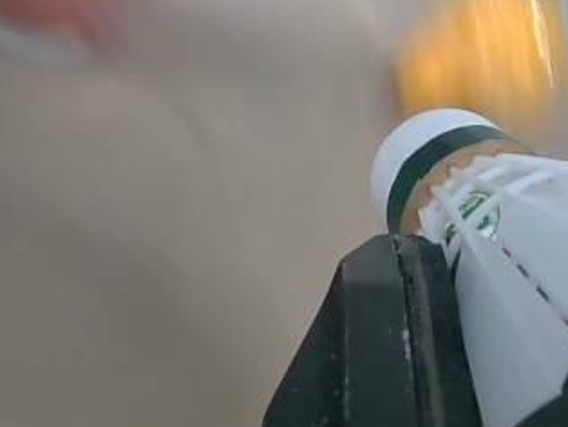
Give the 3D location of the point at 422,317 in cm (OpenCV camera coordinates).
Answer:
(1.4, 1.0, 7.0)

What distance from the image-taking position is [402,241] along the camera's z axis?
8.2 cm

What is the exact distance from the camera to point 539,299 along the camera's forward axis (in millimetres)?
71

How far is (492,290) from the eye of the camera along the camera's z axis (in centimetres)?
7.2

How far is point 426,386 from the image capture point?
64mm

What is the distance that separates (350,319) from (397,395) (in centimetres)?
1.0

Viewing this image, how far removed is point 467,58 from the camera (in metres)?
0.33

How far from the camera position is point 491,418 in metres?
0.06

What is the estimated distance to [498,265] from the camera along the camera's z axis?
7.6 cm

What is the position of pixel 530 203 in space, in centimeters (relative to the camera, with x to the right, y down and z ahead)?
(3.3, -0.1, 9.1)

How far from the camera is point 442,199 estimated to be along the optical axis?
0.320 feet

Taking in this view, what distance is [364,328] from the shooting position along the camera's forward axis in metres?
0.07

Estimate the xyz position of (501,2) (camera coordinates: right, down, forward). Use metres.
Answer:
(0.104, -0.101, 0.326)
